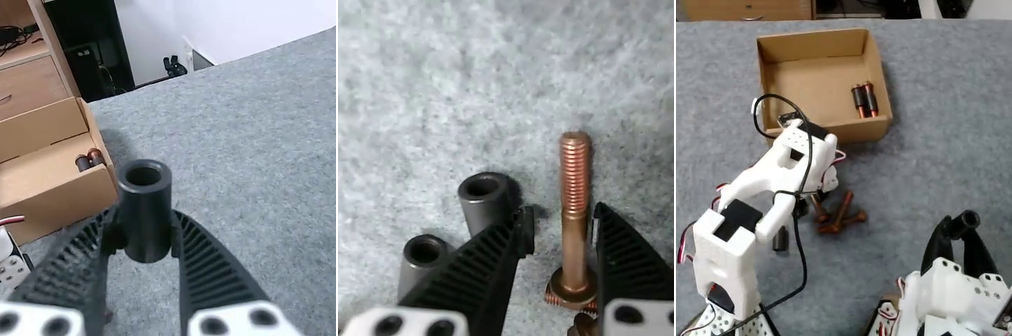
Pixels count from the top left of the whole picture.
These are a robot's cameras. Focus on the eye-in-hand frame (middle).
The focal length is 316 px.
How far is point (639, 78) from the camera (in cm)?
9.3
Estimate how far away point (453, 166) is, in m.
0.12
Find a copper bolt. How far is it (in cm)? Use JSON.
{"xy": [574, 203], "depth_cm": 11.6}
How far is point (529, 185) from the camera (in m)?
0.12
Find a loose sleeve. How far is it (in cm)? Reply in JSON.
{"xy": [485, 199], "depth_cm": 11.2}
